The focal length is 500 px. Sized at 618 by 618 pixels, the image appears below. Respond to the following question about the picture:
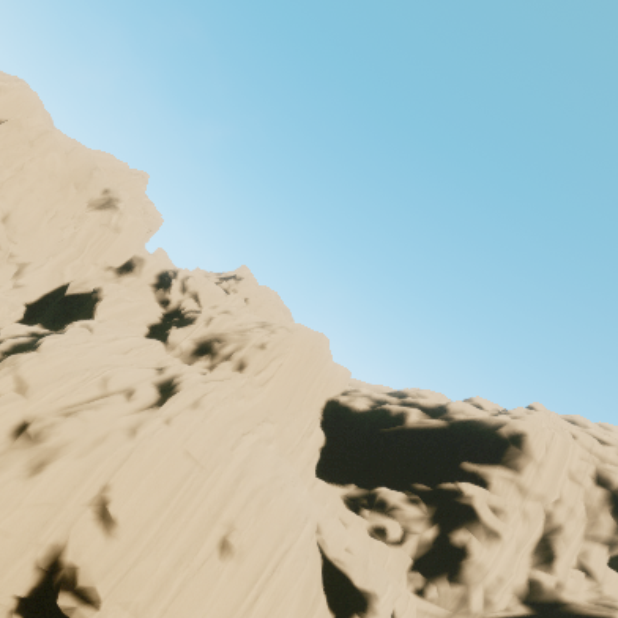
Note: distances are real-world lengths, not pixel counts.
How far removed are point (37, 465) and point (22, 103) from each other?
26.0 metres

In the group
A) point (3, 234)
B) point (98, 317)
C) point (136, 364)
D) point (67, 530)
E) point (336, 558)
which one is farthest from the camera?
point (98, 317)

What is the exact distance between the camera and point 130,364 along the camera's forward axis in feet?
107

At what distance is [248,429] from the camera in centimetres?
3067

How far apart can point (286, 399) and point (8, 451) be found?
1919 centimetres

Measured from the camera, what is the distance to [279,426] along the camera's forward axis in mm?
35139

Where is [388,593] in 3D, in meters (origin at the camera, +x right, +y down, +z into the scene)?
(3.93, 15.08, 30.33)

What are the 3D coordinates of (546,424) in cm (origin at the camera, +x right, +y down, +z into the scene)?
(1654, 791, 4023)

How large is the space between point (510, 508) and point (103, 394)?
26.5 meters

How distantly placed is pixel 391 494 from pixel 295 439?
715cm

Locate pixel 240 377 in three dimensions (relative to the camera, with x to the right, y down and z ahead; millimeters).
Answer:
(-4759, 4356, 33780)

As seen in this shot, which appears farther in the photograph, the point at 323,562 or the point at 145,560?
the point at 323,562

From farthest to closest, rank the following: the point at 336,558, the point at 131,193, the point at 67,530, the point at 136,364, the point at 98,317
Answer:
the point at 131,193
the point at 98,317
the point at 136,364
the point at 336,558
the point at 67,530

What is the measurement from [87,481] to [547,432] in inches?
1216

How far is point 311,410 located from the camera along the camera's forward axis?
4256 centimetres

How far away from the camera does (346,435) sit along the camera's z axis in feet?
140

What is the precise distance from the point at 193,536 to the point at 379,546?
1368cm

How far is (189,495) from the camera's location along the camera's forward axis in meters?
25.0

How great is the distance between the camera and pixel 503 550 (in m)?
36.0

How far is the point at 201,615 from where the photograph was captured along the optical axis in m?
22.9

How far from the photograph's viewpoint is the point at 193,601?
23098 mm

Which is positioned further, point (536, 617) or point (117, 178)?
point (117, 178)
